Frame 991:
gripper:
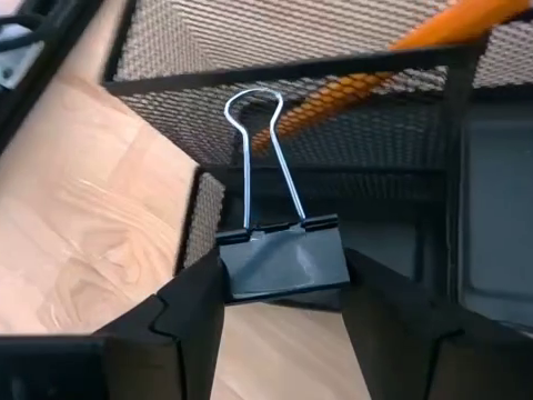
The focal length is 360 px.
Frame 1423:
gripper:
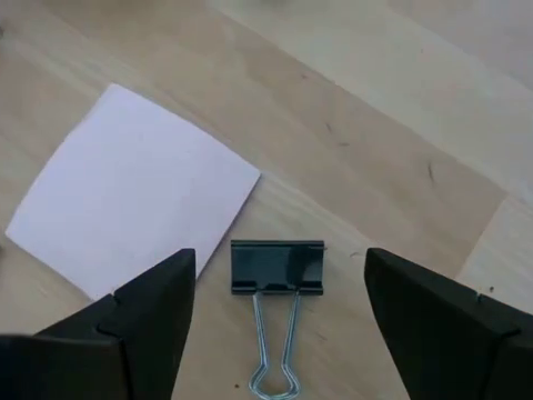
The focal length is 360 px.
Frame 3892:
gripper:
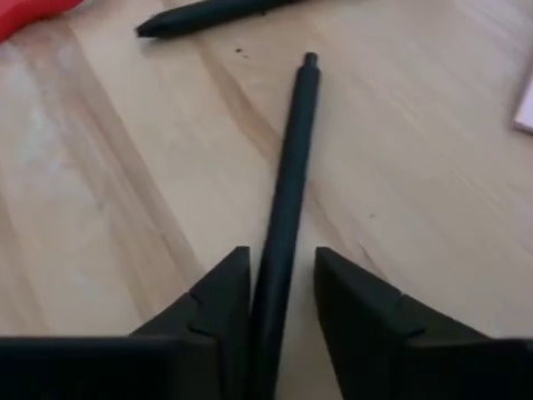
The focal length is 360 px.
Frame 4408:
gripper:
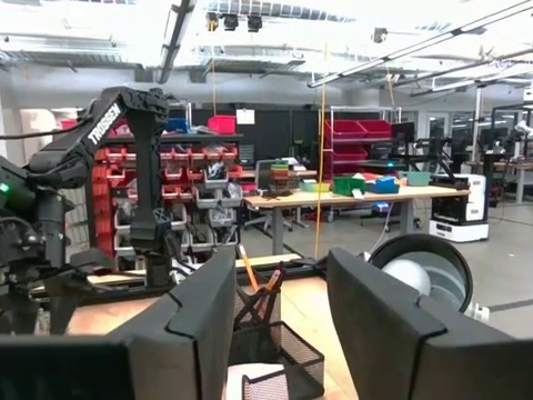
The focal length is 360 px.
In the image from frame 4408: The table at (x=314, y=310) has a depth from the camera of 67.5 cm.
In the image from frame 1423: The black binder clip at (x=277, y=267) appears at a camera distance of 12.6 cm.
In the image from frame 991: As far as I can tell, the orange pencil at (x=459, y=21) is 8.5 cm from the camera.
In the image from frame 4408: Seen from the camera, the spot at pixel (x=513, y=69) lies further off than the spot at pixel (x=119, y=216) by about 329.9 cm.
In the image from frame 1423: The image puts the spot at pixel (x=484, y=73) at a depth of 15.4 cm.
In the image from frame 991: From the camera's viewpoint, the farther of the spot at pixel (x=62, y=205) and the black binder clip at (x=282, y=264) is the spot at pixel (x=62, y=205).
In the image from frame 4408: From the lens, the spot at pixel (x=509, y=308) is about 254.9 cm away.
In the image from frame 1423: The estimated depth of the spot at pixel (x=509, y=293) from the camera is 13.2 cm.
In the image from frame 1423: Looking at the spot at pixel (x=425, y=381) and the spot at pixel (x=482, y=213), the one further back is the spot at pixel (x=482, y=213).
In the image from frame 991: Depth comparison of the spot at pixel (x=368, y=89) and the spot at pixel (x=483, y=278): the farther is the spot at pixel (x=483, y=278).
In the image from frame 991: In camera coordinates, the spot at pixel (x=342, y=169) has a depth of 15.3 cm.
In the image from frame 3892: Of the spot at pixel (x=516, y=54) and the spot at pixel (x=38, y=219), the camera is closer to the spot at pixel (x=38, y=219).
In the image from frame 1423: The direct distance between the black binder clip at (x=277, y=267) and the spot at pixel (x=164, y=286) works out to 5.6 cm.
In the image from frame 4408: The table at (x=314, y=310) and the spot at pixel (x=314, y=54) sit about 506.3 cm from each other.
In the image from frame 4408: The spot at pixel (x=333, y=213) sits 497.7 cm from the camera.
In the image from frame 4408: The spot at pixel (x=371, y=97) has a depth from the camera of 557.0 cm.
